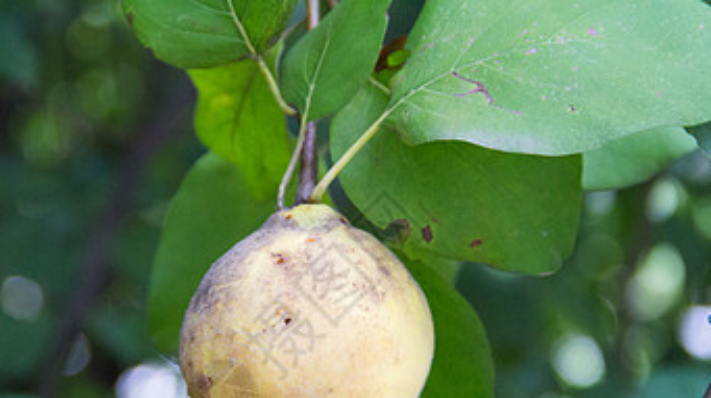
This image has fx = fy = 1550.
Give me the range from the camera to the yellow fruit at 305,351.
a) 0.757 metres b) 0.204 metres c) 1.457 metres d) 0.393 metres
d
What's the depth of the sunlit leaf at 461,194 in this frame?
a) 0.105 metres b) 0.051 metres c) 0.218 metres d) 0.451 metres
d
